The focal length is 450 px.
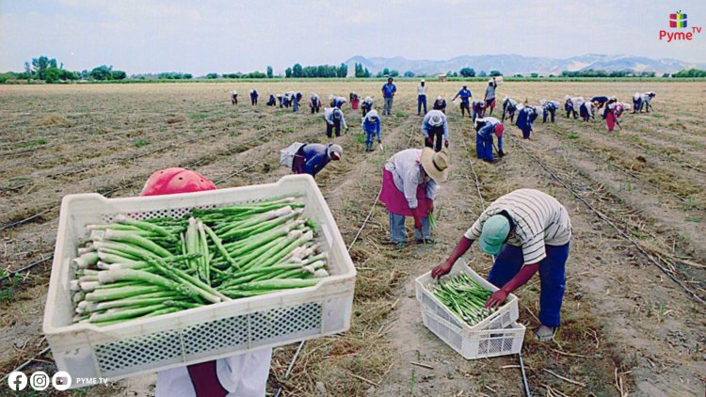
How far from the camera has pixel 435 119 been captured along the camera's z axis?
1046 centimetres

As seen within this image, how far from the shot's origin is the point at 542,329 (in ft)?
14.6

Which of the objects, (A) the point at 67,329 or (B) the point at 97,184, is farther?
(B) the point at 97,184

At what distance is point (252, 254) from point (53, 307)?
2.60 feet

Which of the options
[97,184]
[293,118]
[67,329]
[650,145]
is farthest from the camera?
[293,118]

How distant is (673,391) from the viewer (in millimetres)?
3770

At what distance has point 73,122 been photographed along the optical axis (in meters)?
19.6

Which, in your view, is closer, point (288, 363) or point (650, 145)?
point (288, 363)

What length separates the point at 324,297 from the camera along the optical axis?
1.81m

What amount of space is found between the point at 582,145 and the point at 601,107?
8.84 m

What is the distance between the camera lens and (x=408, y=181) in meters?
5.62

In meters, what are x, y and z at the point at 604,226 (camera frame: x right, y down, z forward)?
(4.13, 0.46, 7.44)

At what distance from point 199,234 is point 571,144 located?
14.5 metres

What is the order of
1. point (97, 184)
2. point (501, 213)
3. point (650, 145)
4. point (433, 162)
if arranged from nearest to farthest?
1. point (501, 213)
2. point (433, 162)
3. point (97, 184)
4. point (650, 145)

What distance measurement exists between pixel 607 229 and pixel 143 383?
692cm

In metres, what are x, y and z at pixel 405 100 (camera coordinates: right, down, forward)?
(3.67, -6.92, 31.88)

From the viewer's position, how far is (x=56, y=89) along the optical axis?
5184 cm

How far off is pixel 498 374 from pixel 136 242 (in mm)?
3292

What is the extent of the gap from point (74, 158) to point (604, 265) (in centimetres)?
1286

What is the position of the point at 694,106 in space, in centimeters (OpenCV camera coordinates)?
(2013, -541, 2673)

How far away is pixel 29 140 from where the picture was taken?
15039mm

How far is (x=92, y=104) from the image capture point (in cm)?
3050

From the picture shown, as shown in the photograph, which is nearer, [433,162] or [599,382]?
[599,382]
